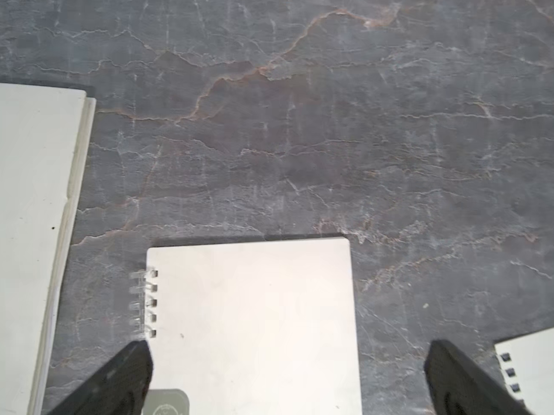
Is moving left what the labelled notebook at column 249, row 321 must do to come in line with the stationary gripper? No.
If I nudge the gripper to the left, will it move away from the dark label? No.
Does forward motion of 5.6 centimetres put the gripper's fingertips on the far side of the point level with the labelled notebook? No.
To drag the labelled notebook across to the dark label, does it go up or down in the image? down
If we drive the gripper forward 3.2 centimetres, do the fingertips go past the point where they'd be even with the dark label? No.
